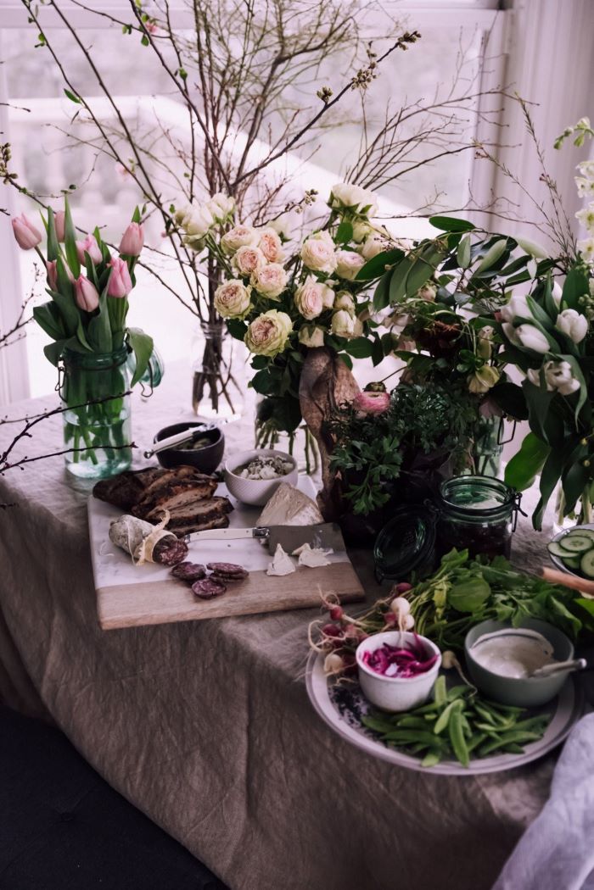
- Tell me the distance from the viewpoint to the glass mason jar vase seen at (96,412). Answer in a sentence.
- Measured from the camera, the glass mason jar vase seen at (96,412) is 1.95 meters away.
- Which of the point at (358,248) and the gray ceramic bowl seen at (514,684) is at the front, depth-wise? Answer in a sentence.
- The nearer to the camera, of the point at (358,248) and the gray ceramic bowl seen at (514,684), is the gray ceramic bowl seen at (514,684).
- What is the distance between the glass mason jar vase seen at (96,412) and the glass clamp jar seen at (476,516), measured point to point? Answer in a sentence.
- The distance from the glass mason jar vase seen at (96,412) to the glass clamp jar seen at (476,516) is 0.63 meters.
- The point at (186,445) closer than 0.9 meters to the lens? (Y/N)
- N
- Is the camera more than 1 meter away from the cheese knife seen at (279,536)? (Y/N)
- Y
